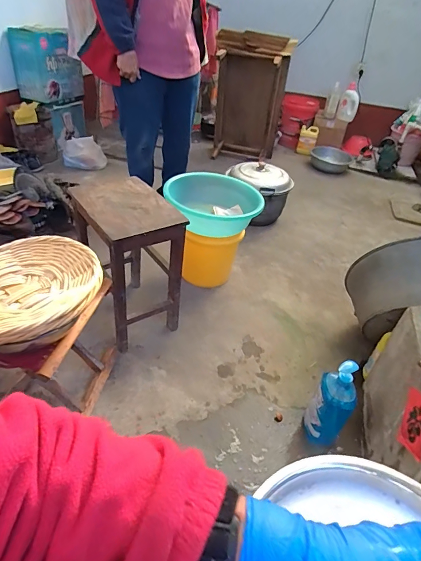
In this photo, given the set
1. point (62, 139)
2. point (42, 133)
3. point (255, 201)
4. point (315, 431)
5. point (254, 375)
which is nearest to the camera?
point (315, 431)

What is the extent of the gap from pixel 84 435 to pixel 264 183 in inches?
66.12

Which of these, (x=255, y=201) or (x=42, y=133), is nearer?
(x=255, y=201)

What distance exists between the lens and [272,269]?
5.183 ft

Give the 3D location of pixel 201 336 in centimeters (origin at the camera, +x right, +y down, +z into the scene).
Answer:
(-3.1, 19.6, 122.7)

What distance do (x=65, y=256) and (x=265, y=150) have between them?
2.135m

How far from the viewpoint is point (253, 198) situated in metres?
1.433

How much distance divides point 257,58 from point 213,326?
1.833 meters

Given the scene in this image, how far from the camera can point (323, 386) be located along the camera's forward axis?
0.908m

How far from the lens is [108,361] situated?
3.526 ft

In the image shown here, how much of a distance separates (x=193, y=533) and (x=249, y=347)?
98.5 centimetres

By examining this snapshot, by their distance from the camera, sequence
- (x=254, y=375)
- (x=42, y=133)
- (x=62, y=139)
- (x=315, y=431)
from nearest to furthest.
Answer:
(x=315, y=431)
(x=254, y=375)
(x=42, y=133)
(x=62, y=139)

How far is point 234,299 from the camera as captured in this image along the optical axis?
1401mm

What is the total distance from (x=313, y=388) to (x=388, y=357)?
25.3cm

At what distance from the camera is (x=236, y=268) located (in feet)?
5.085

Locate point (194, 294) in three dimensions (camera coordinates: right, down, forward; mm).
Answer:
(-65, 56, 1387)

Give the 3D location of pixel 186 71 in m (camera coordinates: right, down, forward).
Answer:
(-0.095, -0.819, 1.371)

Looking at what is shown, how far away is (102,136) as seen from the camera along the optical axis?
2.540 m

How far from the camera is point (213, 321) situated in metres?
1.291

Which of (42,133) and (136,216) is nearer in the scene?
(136,216)

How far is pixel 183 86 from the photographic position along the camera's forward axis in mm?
1437

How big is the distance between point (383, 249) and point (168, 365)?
2.479 ft
